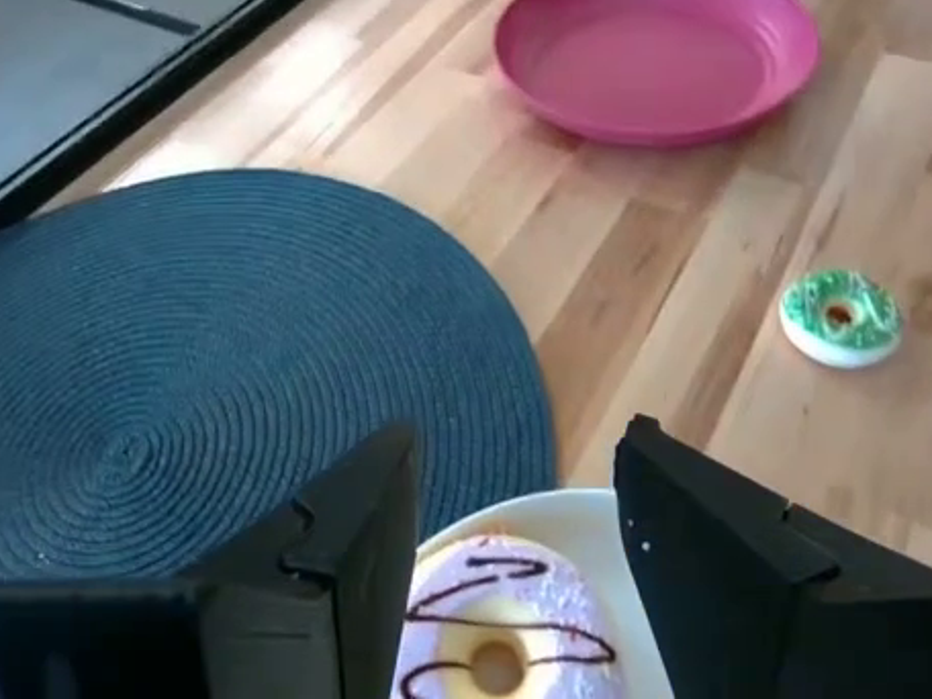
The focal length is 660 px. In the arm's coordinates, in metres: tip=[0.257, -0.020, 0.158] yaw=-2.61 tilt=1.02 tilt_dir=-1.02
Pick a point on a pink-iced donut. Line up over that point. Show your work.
Pink-iced donut: pixel (493, 628)
Where the gripper would land: (515, 661)
Gap right in the image ≈ -0.007 m
Gap up in the image ≈ 0.010 m
Image right, in the arm's axes = (cos(yaw), sin(yaw)) = (cos(-2.61), sin(-2.61)) = (-0.862, -0.507)
Image up, in the arm's axes = (-sin(yaw), cos(yaw)) = (0.507, -0.862)
Move = gap right * image right + gap up * image up = -0.007 * (-0.862, -0.507) + 0.010 * (0.507, -0.862) = (0.011, -0.005) m
Target = tip + move = (0.257, -0.020) + (0.011, -0.005) = (0.268, -0.025) m
Length of the move = sqrt(0.011^2 + (-0.005)^2) = 0.012 m
Lined up before the move (within 0.02 m)? 0.012 < 0.02, so yes
